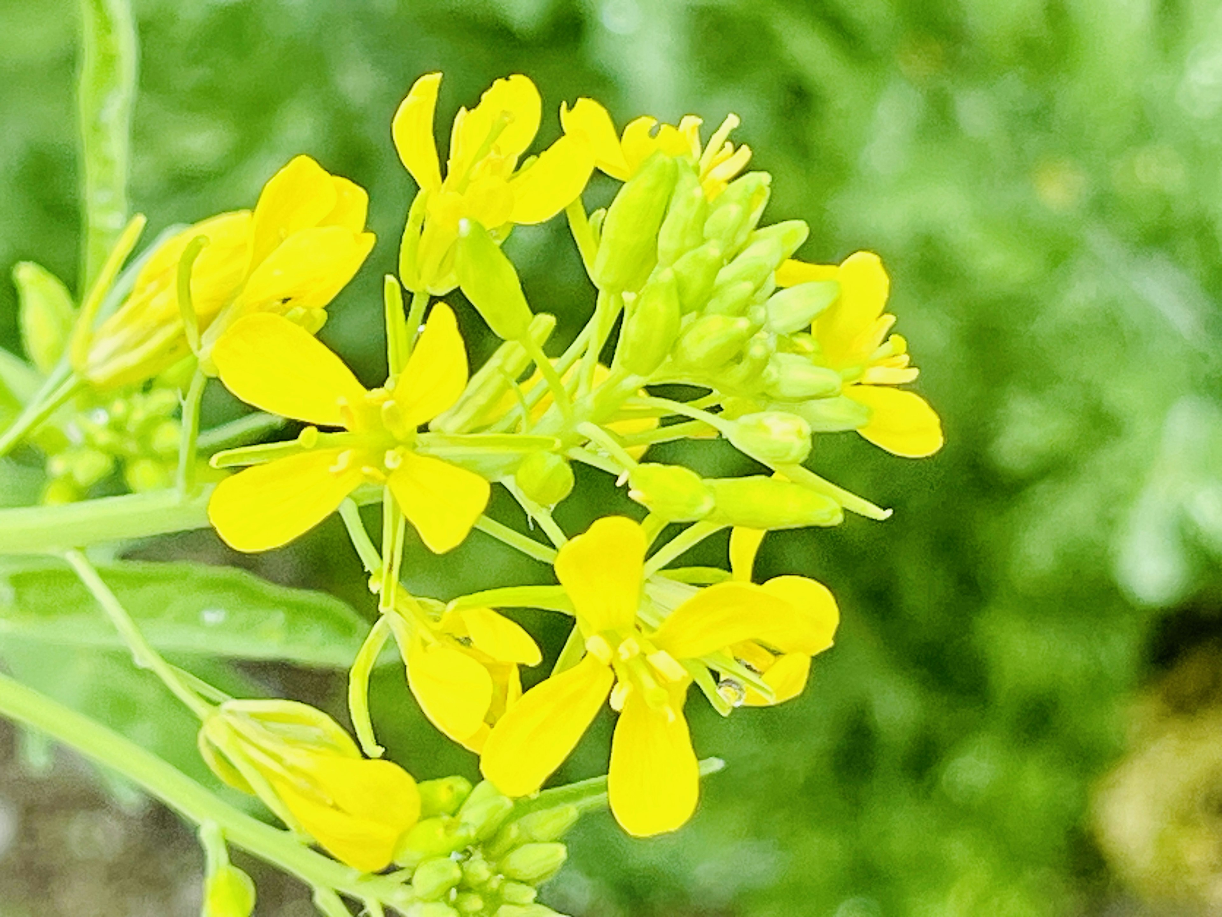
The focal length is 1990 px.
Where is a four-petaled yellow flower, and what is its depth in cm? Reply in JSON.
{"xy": [644, 672], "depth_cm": 9.1}
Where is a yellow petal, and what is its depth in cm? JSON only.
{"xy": [737, 621], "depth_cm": 9.0}
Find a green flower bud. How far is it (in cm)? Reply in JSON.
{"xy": [771, 504], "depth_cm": 9.1}
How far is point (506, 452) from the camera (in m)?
0.09
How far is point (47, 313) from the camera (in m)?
0.12
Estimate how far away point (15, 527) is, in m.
0.10
